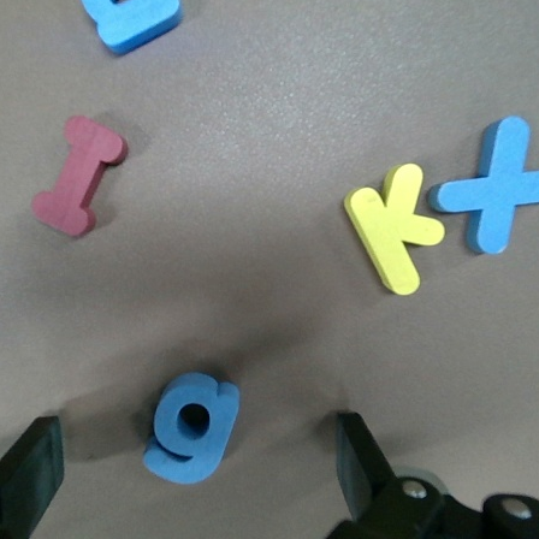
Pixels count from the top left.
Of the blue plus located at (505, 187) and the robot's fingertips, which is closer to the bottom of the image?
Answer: The robot's fingertips are closer to the bottom edge than the blue plus located at (505, 187).
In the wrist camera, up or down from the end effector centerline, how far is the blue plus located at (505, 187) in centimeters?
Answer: Measured in the wrist cam image, the blue plus located at (505, 187)'s vertical distance from the end effector's aim line is 8.1 cm up.
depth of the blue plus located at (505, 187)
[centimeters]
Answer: The blue plus located at (505, 187) sits 12.7 cm from the camera.
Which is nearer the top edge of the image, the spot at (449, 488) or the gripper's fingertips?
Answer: The gripper's fingertips are closer to the top edge than the spot at (449, 488).
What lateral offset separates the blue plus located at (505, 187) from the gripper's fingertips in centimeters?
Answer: In the left-right direction, the blue plus located at (505, 187) is displaced from the claw by 8.6 cm right.
